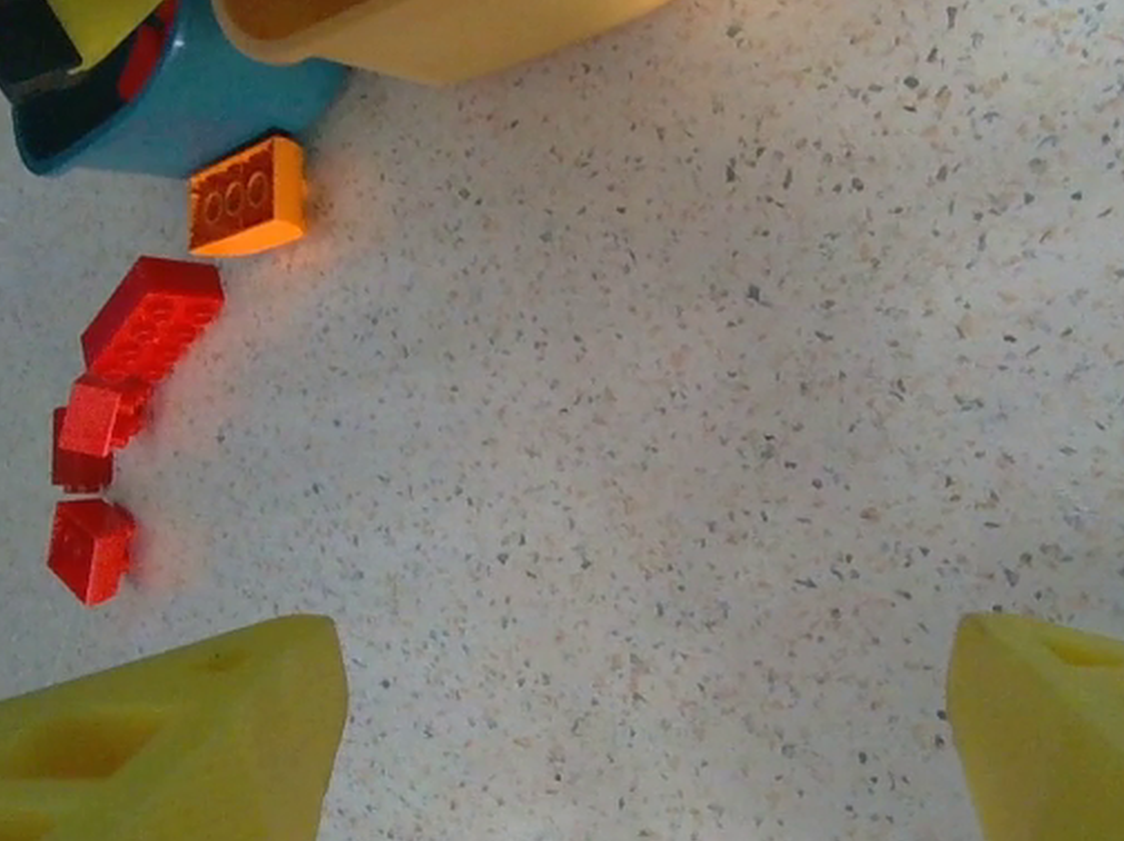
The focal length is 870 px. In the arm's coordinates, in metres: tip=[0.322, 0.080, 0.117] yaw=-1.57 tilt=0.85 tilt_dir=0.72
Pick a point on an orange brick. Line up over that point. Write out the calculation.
Orange brick: at (250, 196)
Going straight down, the gripper lands at: (956, 558)
Gap right in the image ≈ -0.238 m
Gap up in the image ≈ 0.118 m
Image right, in the arm's axes = (cos(yaw), sin(yaw)) = (cos(-1.57), sin(-1.57)) = (0.001, -1.000)
Image up, in the arm's axes = (-sin(yaw), cos(yaw)) = (1.000, 0.001)
Move = gap right · image right + gap up · image up = -0.238 · (0.001, -1.000) + 0.118 · (1.000, 0.001) = (0.118, 0.238) m
New position = tip + move = (0.322, 0.080) + (0.118, 0.238) = (0.440, 0.318) m
Length of the move = √(0.118² + 0.238²) = 0.266 m
Already lined up (within 0.02 m)? 0.266 ≥ 0.02, so no
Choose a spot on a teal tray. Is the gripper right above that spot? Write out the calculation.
Teal tray: at (161, 99)
Going straight down, the gripper lands at: (956, 558)
Gap right in the image ≈ -0.215 m
Gap up in the image ≈ 0.135 m
Image right, in the arm's axes = (cos(yaw), sin(yaw)) = (cos(-1.57), sin(-1.57)) = (0.001, -1.000)
Image up, in the arm's axes = (-sin(yaw), cos(yaw)) = (1.000, 0.001)
Move = gap right · image right + gap up · image up = -0.215 · (0.001, -1.000) + 0.135 · (1.000, 0.001) = (0.135, 0.215) m
New position = tip + move = (0.322, 0.080) + (0.135, 0.215) = (0.457, 0.295) m
Length of the move = √(0.135² + 0.215²) = 0.254 m
Lined up (within 0.02 m)? 0.254 ≥ 0.02, so no
